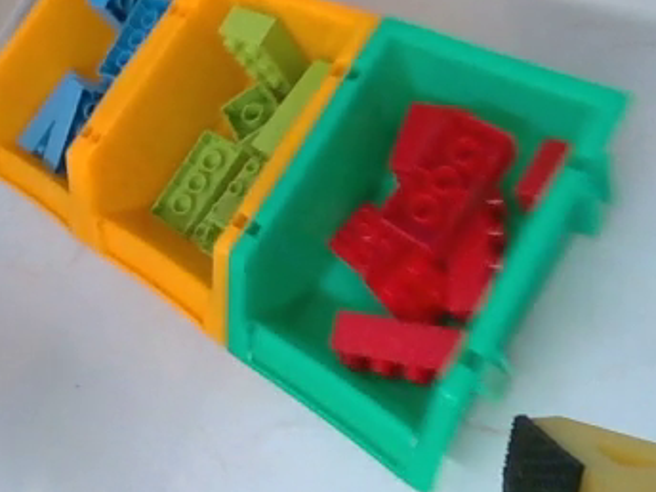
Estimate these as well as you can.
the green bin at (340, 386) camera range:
0.348 m
